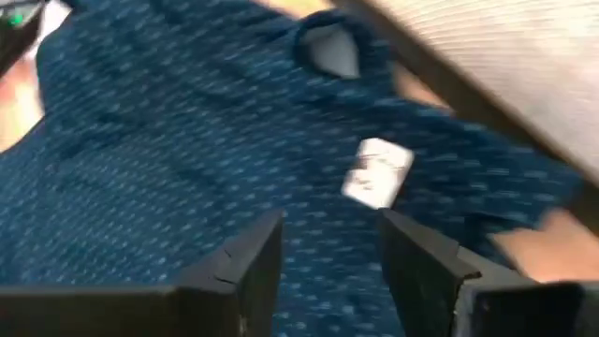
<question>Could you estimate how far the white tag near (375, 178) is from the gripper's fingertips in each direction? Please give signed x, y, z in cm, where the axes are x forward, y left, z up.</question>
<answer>[12.3, -4.5, 1.2]</answer>
